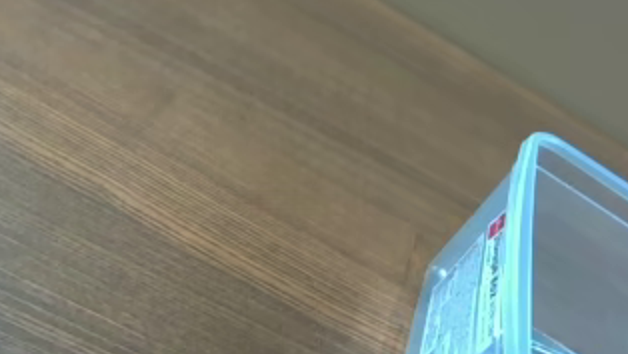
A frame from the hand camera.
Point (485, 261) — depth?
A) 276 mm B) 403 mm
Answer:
A
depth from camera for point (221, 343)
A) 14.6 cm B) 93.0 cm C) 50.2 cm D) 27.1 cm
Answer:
D
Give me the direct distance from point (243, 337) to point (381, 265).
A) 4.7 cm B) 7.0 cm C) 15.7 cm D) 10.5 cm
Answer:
D
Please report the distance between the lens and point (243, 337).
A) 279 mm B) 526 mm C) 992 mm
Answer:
A
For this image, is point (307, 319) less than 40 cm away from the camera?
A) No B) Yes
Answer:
B
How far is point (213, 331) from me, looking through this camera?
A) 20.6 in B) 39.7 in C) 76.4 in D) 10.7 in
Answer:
D
